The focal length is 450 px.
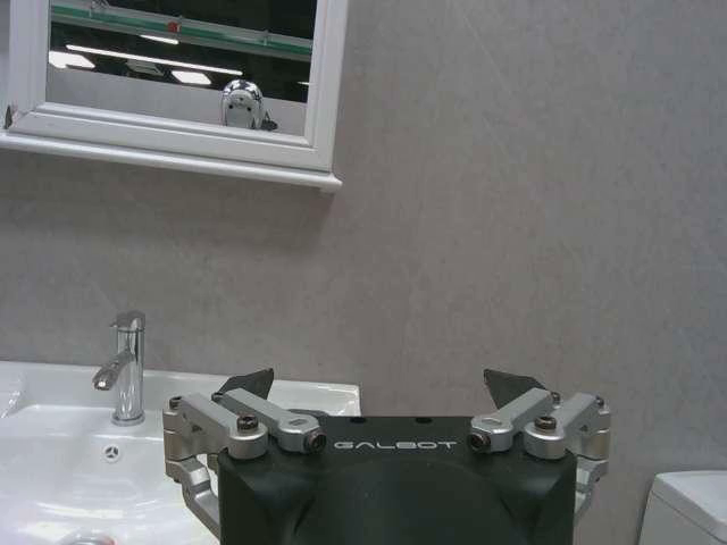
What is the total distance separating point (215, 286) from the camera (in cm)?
78.9

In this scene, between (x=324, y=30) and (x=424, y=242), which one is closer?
(x=324, y=30)

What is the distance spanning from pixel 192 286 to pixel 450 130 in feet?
1.777

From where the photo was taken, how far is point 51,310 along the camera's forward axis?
2.504ft

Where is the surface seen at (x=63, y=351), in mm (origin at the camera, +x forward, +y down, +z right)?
(775, 133, -518)

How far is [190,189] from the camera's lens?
0.757 metres

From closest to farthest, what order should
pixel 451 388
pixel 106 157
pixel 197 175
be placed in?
pixel 106 157 < pixel 197 175 < pixel 451 388

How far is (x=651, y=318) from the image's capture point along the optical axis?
91.8cm

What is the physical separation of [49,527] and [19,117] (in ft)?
1.939

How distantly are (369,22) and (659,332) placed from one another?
85.7 centimetres

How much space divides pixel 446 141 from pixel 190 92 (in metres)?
0.441

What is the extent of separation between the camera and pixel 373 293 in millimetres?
827

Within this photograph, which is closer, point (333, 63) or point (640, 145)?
point (333, 63)

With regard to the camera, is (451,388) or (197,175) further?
(451,388)

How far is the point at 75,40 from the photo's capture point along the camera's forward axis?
2.140 ft

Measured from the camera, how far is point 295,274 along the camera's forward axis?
803 millimetres

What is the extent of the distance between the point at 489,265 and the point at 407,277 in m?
0.163

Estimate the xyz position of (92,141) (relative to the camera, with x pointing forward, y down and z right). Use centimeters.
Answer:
(64.0, -19.9, -38.5)

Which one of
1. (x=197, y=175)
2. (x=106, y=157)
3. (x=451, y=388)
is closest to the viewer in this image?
(x=106, y=157)

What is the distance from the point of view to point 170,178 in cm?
75.0

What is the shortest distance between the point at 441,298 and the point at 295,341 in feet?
0.946

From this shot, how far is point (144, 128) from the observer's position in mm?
642

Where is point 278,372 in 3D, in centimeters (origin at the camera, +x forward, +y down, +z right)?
(82.6, 18.2, -14.3)
